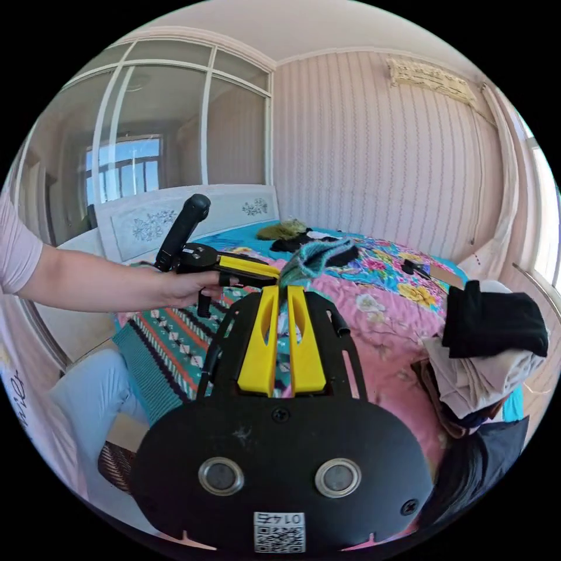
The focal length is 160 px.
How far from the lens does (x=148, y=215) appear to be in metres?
0.942

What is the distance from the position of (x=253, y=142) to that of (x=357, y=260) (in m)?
2.182

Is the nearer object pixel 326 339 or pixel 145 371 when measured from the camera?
pixel 326 339

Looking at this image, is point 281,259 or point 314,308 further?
point 281,259

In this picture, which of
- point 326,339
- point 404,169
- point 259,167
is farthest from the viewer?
point 259,167

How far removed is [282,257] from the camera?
3.407 ft

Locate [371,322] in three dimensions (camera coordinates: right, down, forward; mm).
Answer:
(322, 126, 528)

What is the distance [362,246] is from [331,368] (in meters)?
1.492

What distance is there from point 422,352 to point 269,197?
2.162 meters

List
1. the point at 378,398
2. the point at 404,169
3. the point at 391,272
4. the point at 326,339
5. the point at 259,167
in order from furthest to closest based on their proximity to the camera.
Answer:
1. the point at 259,167
2. the point at 404,169
3. the point at 391,272
4. the point at 378,398
5. the point at 326,339

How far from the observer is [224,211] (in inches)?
58.71

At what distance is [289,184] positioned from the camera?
6.185 feet

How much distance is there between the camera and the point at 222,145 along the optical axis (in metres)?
2.016

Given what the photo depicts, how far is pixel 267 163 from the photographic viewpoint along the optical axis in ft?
6.024

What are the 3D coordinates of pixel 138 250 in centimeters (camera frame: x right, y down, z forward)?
(-109.2, -27.3, 94.3)

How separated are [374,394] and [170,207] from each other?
164.7 cm

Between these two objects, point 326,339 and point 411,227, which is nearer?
point 326,339

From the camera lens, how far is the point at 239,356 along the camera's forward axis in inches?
2.74

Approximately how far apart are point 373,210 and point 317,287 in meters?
1.441

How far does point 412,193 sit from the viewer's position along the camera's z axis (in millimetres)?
1206

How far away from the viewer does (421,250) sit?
139.3 centimetres

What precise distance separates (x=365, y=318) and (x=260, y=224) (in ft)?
5.542

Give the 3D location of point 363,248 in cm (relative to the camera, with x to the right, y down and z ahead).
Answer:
(70.1, -32.8, 128.0)
